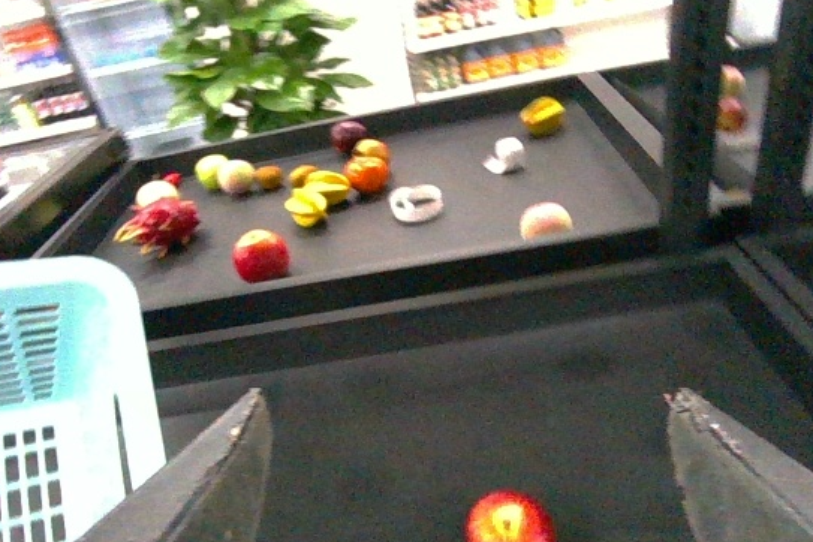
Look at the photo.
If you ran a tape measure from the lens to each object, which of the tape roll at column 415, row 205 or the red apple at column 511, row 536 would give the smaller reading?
the red apple
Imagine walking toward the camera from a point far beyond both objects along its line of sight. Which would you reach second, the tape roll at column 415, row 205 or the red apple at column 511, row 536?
the red apple
